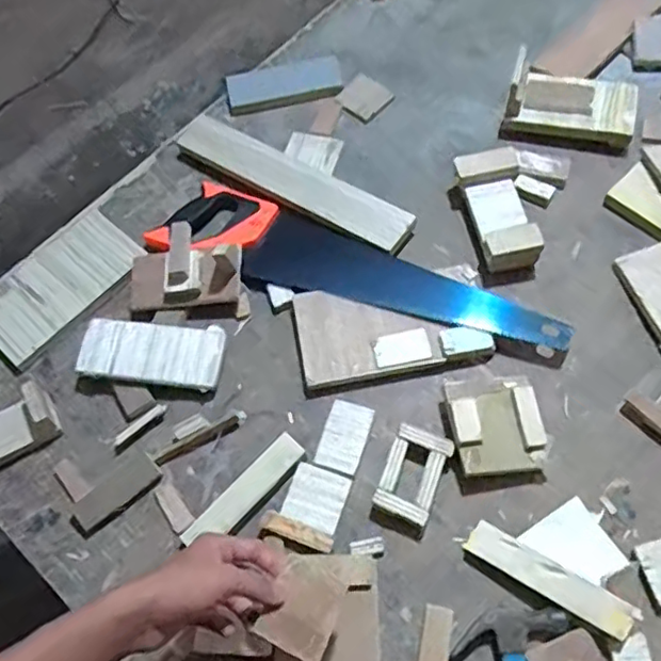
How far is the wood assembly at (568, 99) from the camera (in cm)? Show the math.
Opposite edges: (509, 88), (636, 117)
True span ≈ 17.4 cm
Span in the image = √((636 − 509)² + (117 − 88)²) = 130 px
Focal length ≈ 640 px
Distance from the camera = focal length × true span / span in the image = 640 × 17.4 / 130 = 85.7 cm
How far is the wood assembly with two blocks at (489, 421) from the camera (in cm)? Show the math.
Opposite edges: (449, 427), (544, 427)
True span ≈ 10.2 cm
Span in the image = 544 − 449 = 95 px
Distance from the camera = focal length × true span / span in the image = 640 × 10.2 / 95 = 68.7 cm
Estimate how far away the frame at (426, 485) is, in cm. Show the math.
Opposite edges: (427, 431), (394, 518)
True span ≈ 9.7 cm
Span in the image = √((427 − 394)² + (518 − 431)²) = 93 px
Distance from the camera = focal length × true span / span in the image = 640 × 9.7 / 93 = 66.8 cm
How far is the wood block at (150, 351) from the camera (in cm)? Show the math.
Opposite edges: (81, 341), (223, 360)
True span ≈ 16.9 cm
Span in the image = √((223 − 81)² + (360 − 341)²) = 143 px
Distance from the camera = focal length × true span / span in the image = 640 × 16.9 / 143 = 75.6 cm
